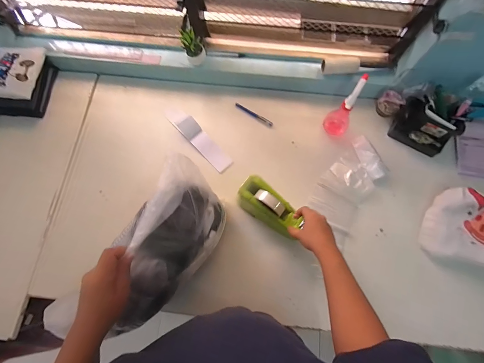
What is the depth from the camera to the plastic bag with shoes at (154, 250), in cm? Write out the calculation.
Edges: (198, 168), (59, 338)
Actual size across the view ≈ 40.2 cm
Size in the image = sqrt((198 - 59)^2 + (338 - 168)^2) = 220 px
Focal length ≈ 250 px
Distance from the camera = focal length * actual size / size in the image = 250 * 40.2 / 220 = 45.7 cm
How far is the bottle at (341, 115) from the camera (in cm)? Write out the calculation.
Edges: (364, 73), (338, 137)
Actual size across the view ≈ 19.1 cm
Size in the image = sqrt((364 - 338)^2 + (137 - 73)^2) = 69 px
Distance from the camera = focal length * actual size / size in the image = 250 * 19.1 / 69 = 69.2 cm
